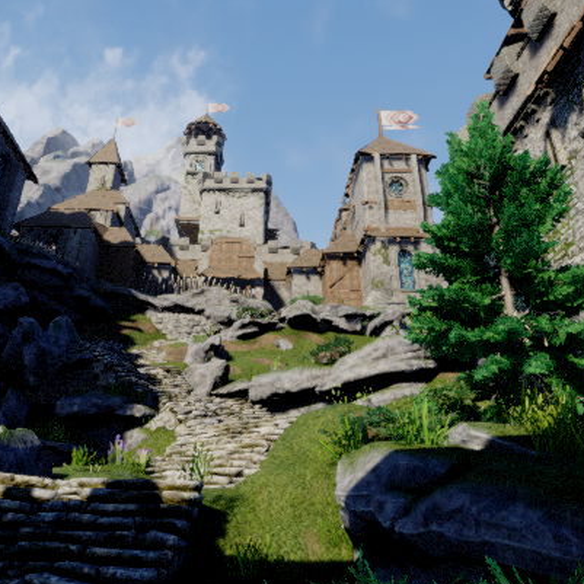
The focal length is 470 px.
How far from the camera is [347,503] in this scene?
644 cm

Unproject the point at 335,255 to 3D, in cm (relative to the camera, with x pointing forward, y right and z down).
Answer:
(4336, 377, -328)

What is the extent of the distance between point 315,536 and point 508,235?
643 centimetres

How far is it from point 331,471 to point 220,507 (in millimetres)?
2217

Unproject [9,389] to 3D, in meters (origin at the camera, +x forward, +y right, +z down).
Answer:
(18.93, -12.21, 4.22)

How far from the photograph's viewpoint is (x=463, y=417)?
849cm

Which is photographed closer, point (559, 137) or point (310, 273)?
point (559, 137)

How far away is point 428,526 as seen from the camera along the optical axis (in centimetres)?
470

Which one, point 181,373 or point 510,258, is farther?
point 181,373

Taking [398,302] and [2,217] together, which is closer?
[2,217]

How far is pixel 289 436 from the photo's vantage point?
428 inches

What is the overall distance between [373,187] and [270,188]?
117ft

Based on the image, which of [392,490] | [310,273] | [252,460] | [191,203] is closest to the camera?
[392,490]

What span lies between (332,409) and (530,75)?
784 inches

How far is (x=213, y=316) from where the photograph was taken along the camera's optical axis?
3391 cm

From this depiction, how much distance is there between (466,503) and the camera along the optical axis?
4458mm

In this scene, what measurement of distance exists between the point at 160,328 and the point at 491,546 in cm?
3092

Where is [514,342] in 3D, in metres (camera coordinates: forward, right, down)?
(9.14, 4.11, 0.97)

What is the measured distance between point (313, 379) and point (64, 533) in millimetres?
11524

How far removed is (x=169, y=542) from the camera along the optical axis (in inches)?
230

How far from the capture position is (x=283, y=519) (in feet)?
25.3

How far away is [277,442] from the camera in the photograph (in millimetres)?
11243

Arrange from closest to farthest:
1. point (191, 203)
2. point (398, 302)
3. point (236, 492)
point (236, 492) → point (398, 302) → point (191, 203)
